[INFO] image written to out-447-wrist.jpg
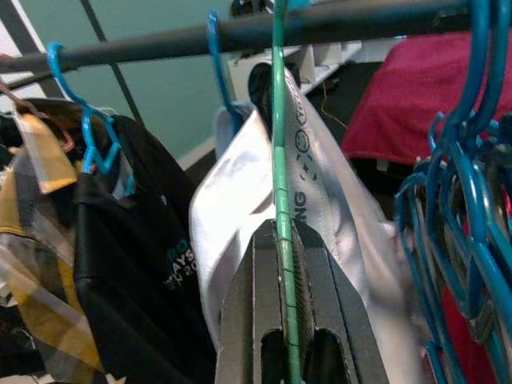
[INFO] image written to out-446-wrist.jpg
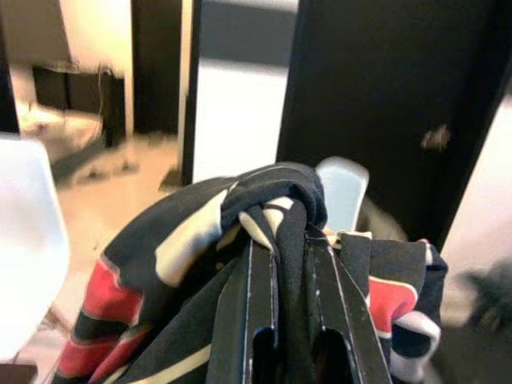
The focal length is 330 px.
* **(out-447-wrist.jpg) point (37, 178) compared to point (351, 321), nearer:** Point (351, 321)
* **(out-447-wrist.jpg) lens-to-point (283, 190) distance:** 9.9 centimeters
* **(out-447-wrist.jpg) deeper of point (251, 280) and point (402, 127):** Point (402, 127)
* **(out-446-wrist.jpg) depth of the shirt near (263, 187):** 10.1 centimeters
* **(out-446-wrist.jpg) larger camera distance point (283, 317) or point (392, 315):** Point (392, 315)
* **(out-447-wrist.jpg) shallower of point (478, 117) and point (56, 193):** Point (478, 117)
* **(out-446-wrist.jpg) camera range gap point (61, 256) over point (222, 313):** 77.1 centimeters
